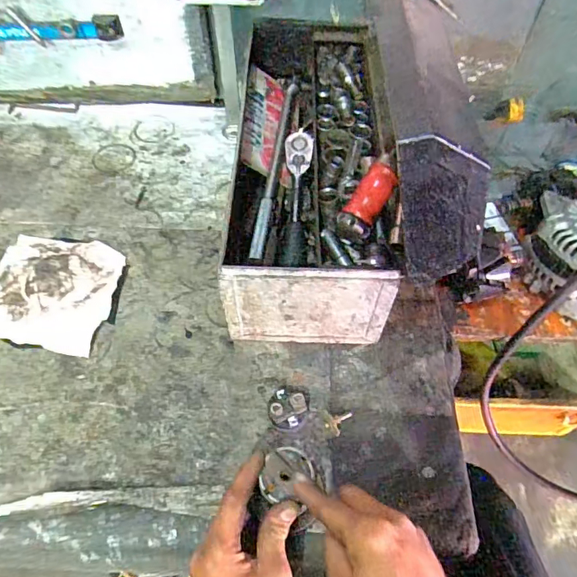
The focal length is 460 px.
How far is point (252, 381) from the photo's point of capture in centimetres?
54.9

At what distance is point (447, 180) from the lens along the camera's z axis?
0.346m

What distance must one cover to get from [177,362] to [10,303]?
0.240 m

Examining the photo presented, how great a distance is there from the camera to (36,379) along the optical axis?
55.4 cm

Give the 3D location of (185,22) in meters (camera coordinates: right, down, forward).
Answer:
(-0.163, -0.422, 0.735)

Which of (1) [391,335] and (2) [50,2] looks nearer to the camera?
(1) [391,335]

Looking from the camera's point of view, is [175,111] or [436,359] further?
[175,111]

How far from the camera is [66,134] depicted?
2.657 ft

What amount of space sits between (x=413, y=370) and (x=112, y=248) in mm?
443

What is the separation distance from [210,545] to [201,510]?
4.30 inches

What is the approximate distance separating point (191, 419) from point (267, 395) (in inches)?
3.57

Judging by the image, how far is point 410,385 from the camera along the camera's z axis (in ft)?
1.797

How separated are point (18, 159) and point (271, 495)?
2.262ft

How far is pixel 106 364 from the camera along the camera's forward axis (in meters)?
0.565

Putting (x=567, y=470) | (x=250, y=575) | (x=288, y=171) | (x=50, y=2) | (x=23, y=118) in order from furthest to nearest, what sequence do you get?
1. (x=567, y=470)
2. (x=23, y=118)
3. (x=50, y=2)
4. (x=288, y=171)
5. (x=250, y=575)

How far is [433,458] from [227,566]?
9.95 inches

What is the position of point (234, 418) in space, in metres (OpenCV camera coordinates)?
(-0.062, 0.148, 0.525)

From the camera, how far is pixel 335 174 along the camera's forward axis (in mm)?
570

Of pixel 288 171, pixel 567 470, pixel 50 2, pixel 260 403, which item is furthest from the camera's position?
pixel 567 470

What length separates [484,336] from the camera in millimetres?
669

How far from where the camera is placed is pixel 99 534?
465 mm

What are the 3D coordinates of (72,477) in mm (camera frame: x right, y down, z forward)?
(-230, 202, 495)

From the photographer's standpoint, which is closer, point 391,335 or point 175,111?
point 391,335
